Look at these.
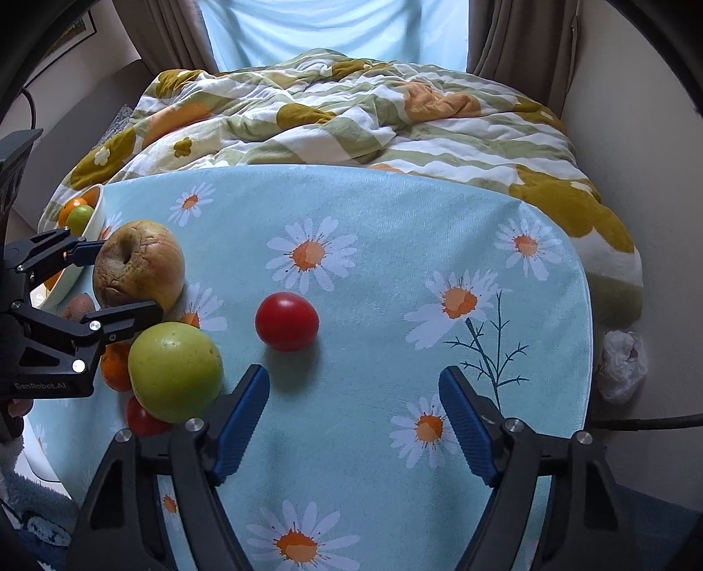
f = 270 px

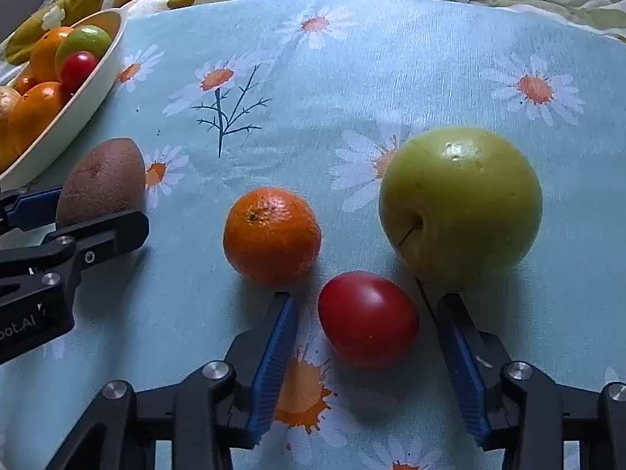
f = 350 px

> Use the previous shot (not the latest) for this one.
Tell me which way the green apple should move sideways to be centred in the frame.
Right
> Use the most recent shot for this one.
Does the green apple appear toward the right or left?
Right
